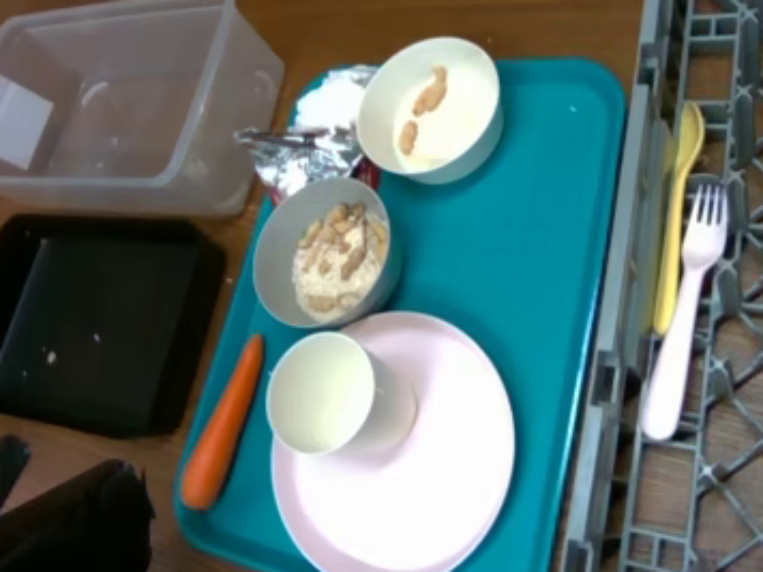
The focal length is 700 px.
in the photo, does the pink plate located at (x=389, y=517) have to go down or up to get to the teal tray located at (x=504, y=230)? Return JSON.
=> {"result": "up"}
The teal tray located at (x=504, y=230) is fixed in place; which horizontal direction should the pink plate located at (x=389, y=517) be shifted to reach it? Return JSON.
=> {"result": "right"}
